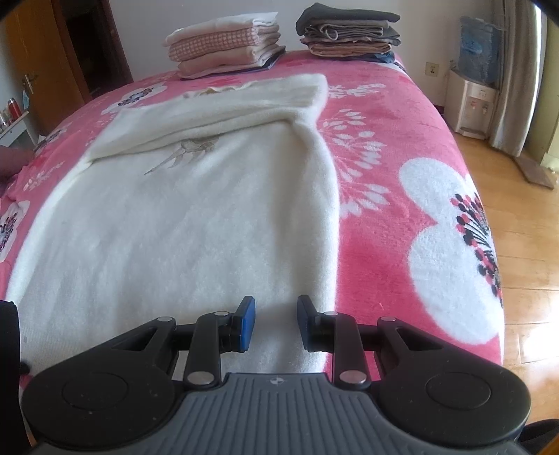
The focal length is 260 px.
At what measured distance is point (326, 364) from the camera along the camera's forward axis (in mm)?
135

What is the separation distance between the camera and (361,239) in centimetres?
19.5

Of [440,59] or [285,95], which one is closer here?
[285,95]

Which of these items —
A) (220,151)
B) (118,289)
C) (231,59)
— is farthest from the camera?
(231,59)

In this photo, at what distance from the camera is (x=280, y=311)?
162mm

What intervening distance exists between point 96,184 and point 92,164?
3.27 inches

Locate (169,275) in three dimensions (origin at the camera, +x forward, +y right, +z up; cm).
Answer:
(19.7, -8.7, -2.9)

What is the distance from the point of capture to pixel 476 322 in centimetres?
14.4

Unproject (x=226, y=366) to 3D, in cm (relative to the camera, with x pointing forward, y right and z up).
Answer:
(14.6, -3.1, -7.8)

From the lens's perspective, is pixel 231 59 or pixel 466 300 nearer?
pixel 466 300

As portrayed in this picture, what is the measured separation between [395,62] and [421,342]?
2.527 feet

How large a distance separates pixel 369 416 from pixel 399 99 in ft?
1.467

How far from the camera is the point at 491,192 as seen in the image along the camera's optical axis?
33.90 inches

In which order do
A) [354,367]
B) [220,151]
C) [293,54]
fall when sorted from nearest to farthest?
[354,367] < [220,151] < [293,54]

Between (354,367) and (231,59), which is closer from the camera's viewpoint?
(354,367)

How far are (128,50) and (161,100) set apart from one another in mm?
1649

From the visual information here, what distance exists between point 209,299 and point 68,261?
0.661ft

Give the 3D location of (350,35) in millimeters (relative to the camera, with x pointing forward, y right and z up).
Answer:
(497, 188, 521)

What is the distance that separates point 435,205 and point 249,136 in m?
0.225

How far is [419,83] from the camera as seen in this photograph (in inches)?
48.55

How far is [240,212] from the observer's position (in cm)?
22.4

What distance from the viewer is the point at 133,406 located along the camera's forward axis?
0.136 ft

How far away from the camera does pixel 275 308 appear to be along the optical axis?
16.4 cm
